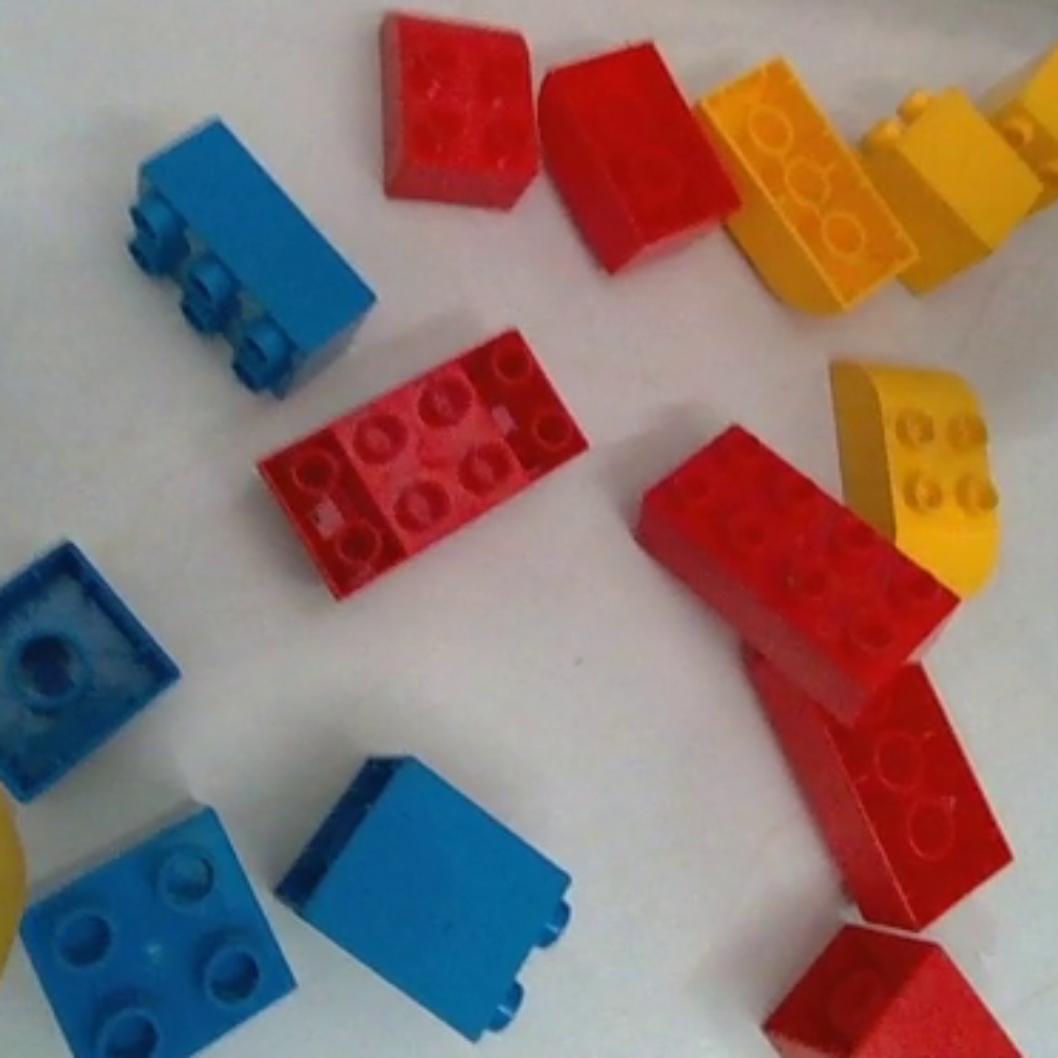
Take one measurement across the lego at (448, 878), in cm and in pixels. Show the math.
Real span ≈ 3.1 cm
Edge pixels: (379, 972), (493, 819)
Span in pixels = √((493 - 379)² + (972 - 819)²) = 191 px
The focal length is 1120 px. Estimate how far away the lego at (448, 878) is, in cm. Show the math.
Distance = focal length · real span / span in pixels = 1120 · 3.1 / 191 = 18.2 cm
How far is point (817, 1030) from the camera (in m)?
0.23
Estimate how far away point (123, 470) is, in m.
0.22
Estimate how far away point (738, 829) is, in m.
0.25
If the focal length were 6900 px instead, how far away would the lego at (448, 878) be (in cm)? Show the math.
Distance = focal length · real span / span in pixels = 6900 · 3.1 / 191 = 112.0 cm
